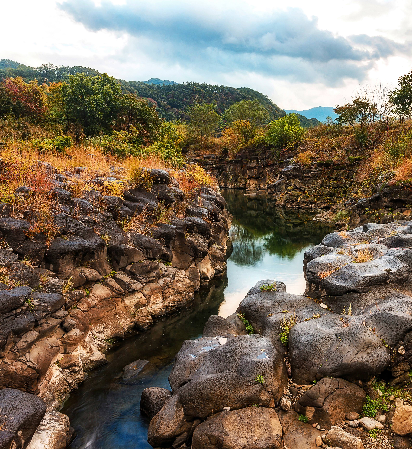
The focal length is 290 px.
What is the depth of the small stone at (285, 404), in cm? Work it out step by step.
Edge pixels: (287, 399), (282, 410)
True size ≈ 20.1 cm
Size in the image = √((287 − 282)² + (410 − 399)²) = 12 px
Depth = focal length × true size ÷ size in the image = 290 × 20.1 ÷ 12 = 485.8 cm
